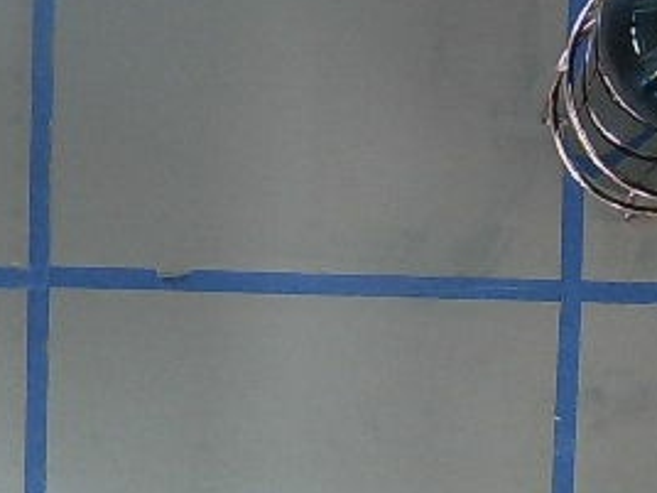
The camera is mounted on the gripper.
What's the range from the camera to pixel 435,295? (in centimetres) Number only.
51.7

From pixel 300,101, how far is pixel 567,356? (in centimetres) Number only.
16.8

How far from the camera would you say pixel 317,280 is? (in centimetres) Number only.
52.4

What depth would a depth sensor at the camera report for pixel 508,35? (in centimetres) Number only.
51.7

At what distance from the camera does pixel 567,356 appear? (in centimetres) Number only.
50.9

Give me the range from the camera to pixel 172,226. (in centimetres) Number only.
53.3

What depth would a depth sensor at the camera report for pixel 82,467? (in centimetres) Number only.
53.5

At what distance from the camera does pixel 300,101 appear? (in centimetres) Number only.
52.8

